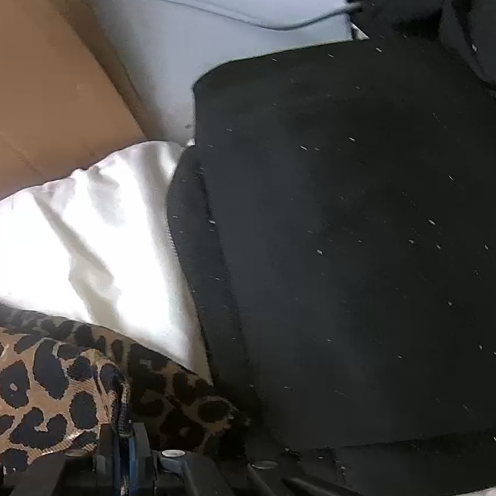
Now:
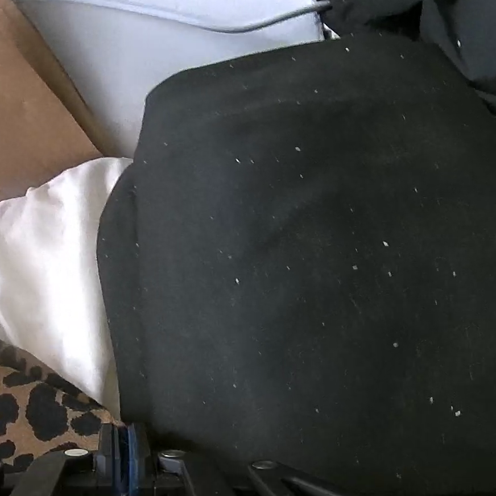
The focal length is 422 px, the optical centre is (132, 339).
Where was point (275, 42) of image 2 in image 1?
[310, 40]
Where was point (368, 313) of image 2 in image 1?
[429, 279]
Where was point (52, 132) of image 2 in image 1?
[101, 115]
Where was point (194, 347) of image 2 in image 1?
[288, 311]
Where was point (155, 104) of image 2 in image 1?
[207, 93]
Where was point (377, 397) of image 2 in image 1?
[444, 347]
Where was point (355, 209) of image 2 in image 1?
[408, 194]
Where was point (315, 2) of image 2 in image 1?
[347, 4]
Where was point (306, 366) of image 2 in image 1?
[386, 323]
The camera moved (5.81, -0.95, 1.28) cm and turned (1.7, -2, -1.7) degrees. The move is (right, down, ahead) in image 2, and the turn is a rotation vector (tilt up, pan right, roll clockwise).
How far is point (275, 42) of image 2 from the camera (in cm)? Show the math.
Match in image 1: (310, 40)
Lens distortion: too large to triangulate
Depth ≈ 25.2 cm
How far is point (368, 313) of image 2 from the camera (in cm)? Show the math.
Match in image 1: (429, 279)
Lens distortion: too large to triangulate
Depth ≈ 15.3 cm
